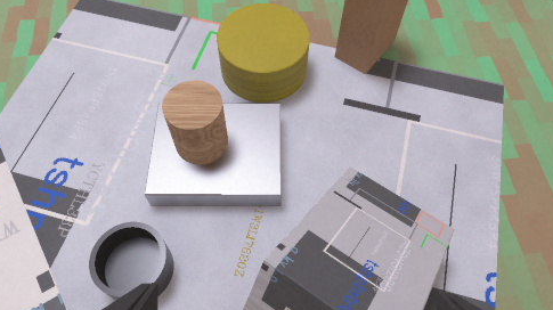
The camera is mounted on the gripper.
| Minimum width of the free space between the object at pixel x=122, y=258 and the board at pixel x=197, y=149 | 0.6 inches |
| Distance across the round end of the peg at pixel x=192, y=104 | 1.1 inches |
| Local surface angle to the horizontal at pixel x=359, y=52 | 90° |
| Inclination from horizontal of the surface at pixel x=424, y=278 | 29° |
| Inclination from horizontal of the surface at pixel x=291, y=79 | 90° |
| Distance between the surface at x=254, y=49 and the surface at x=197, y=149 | 2.7 inches |
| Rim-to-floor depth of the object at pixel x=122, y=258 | 0.6 inches |
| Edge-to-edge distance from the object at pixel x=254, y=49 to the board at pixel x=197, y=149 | 0.4 inches |
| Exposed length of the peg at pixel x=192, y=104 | 1.3 inches |
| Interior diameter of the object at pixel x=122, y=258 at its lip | 1.1 inches |
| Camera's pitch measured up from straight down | 29° |
